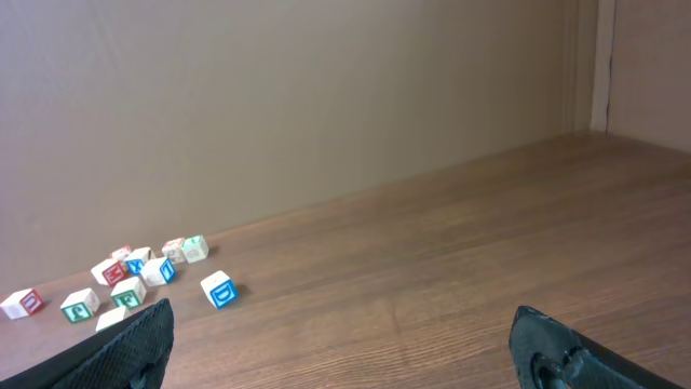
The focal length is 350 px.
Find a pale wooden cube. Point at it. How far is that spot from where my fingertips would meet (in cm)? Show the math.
Where the fingertips would meet: pixel (341, 322), depth ~ 9.5 cm
Pale wooden cube: pixel (80, 306), depth ~ 48.2 cm
Ahead = object depth - fingertip depth = 48.2 - 9.5 = 38.7 cm
Right of the fingertips ~ -36.4 cm
Down from the fingertips ~ 12.2 cm
Total distance = sqrt(ahead**2 + right**2 + down**2) = sqrt(38.7**2 + (-36.4)**2 + 12.2**2) = 54.5 cm
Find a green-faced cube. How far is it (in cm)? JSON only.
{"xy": [127, 293], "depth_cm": 47.6}
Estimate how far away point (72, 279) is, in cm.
62.2
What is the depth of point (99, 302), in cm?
52.0
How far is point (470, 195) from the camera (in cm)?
54.7
